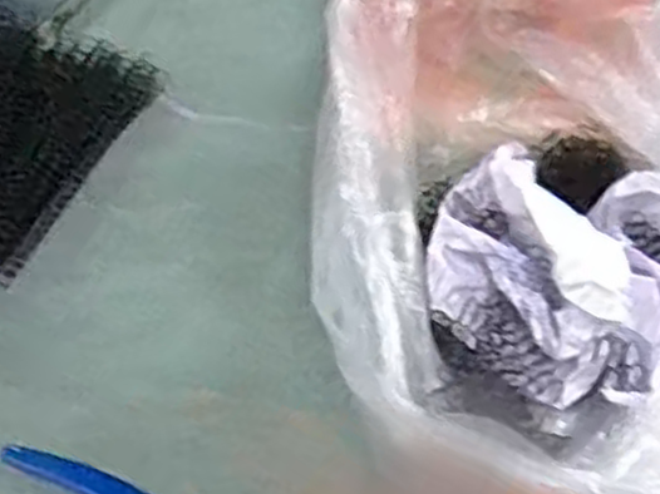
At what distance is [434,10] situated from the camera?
1.549 ft

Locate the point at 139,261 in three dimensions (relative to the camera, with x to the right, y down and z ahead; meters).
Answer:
(-0.102, 0.008, 0.530)

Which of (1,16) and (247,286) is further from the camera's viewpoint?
(1,16)

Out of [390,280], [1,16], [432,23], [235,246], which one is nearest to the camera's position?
[390,280]

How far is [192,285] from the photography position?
1.696ft

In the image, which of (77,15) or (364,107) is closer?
(364,107)

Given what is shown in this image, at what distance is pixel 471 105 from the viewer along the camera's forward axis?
1.671ft

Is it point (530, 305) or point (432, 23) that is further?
point (432, 23)

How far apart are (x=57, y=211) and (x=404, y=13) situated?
231mm

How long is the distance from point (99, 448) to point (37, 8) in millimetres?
311

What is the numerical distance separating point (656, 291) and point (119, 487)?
10.21 inches

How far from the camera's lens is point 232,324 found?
0.496m

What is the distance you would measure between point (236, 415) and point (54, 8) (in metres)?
0.325

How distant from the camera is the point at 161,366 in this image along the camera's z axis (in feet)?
1.616

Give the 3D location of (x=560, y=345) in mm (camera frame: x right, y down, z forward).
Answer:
(104, 44, 418)

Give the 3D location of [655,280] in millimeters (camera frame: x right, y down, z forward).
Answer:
(145, 15, 408)

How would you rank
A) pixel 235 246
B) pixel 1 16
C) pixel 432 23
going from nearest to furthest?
1. pixel 432 23
2. pixel 235 246
3. pixel 1 16

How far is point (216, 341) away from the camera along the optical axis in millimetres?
493

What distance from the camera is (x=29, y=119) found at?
569mm

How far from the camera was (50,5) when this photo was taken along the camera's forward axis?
2.120 ft

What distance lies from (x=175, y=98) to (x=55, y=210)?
0.329ft

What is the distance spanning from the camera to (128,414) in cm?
47.6

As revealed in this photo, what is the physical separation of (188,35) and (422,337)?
32.5 cm
